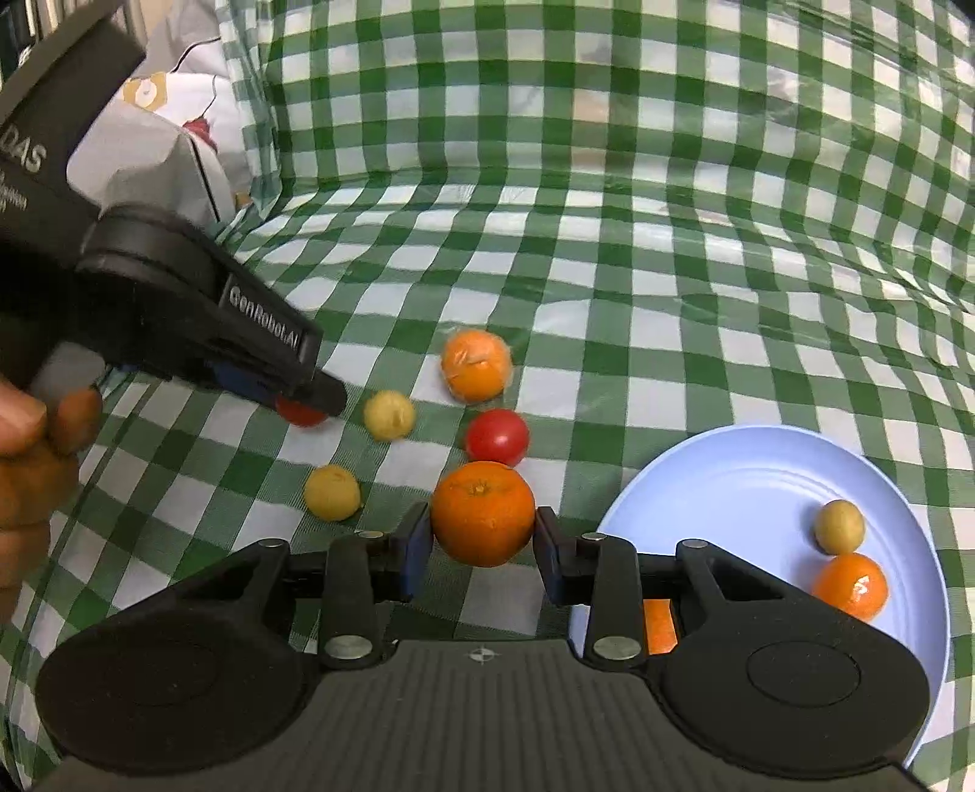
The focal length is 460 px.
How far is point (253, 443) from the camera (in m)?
0.237
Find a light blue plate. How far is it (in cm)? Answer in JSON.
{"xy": [732, 487], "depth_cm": 19.5}
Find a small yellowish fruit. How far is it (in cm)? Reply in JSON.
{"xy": [838, 526], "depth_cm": 16.0}
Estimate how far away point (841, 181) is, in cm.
30.5
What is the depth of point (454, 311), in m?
0.293
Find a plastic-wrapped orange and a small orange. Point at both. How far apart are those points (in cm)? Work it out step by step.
Plastic-wrapped orange: pixel (477, 365), depth ≈ 23.3 cm
Small orange: pixel (851, 584), depth ≈ 13.3 cm
Offset across the image ≈ 18.4 cm
Depth offset = 23.3 - 13.3 = 10.0 cm
Straight-line distance = sqrt(offset across the image^2 + depth offset^2) = sqrt(18.4^2 + 10.0^2) = 20.9 cm
